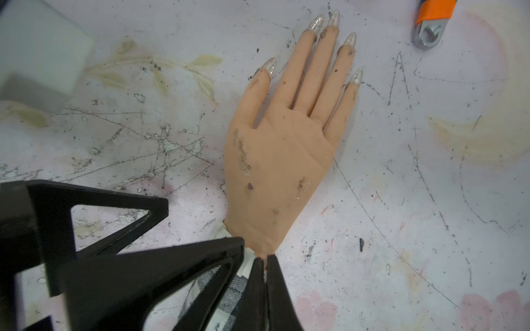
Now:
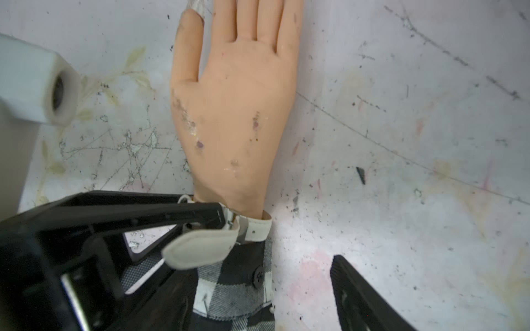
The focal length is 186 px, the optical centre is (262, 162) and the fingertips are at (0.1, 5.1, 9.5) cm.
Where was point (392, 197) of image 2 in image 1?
[373, 265]
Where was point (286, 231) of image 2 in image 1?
[295, 270]
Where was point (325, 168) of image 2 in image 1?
[340, 231]
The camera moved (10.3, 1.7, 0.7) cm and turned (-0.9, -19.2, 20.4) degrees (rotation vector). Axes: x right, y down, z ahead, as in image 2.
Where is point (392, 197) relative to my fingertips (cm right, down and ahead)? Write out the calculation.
In image 1: (373, 265)
Lens distortion: small
With the camera's turn undone = (373, 265) rotated by (0.9, 19.2, -20.4) degrees = (527, 224)
Parallax in x = 527 - 392 = 135 px
Pixels from centre = 527 - 262 = 265 px
Depth = (focal length × move right - pixels from centre × move ahead) / parallax = (186 × 10.3 - 265 × 0.7) / 135 = (1915.8 - 185.5) / 135 = 1730.3 / 135 = 12.8 cm
Right of the camera = (x - centre x) × depth / focal length = (392 - 262) × 12.8 / 186 = 8.9 cm
Down from the camera = (y - centre y) × depth / focal length = (197 - 162) × 12.8 / 186 = 2.4 cm
Offset = (right, down, depth) - fingertips = (8.9, 2.4, 12.8) - (0.1, 5.1, 9.5) = (8.8, -2.7, 3.3) cm
If I closed now, would that point be between the fingertips? no
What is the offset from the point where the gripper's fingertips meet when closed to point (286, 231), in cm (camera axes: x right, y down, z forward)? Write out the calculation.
In image 1: (295, 270)
Lens distortion: small
With the camera's turn undone = (295, 270) rotated by (0.9, 19.2, -20.4) degrees = (408, 251)
Parallax in x = 408 - 286 = 122 px
Pixels from centre = 408 - 262 = 146 px
Depth = (focal length × move right - pixels from centre × move ahead) / parallax = (186 × 10.3 - 146 × 0.7) / 122 = (1915.8 - 102.2) / 122 = 1813.6 / 122 = 14.9 cm
Right of the camera ≈ 2.0 cm
Down from the camera ≈ 5.2 cm
Offset = (right, down, depth) - fingertips = (2.0, 5.2, 14.9) - (0.1, 5.1, 9.5) = (1.9, 0.1, 5.4) cm
If I closed now, would that point be between the fingertips? no
